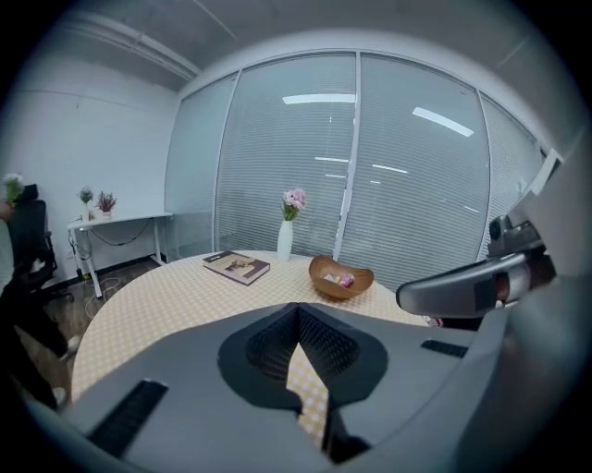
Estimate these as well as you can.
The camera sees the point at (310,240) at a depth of 37 inches.
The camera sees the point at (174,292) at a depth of 13 inches.
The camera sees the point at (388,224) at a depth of 30 inches.
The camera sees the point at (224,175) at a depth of 42 inches.
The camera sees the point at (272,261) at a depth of 27 inches.
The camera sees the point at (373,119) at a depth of 26 inches.
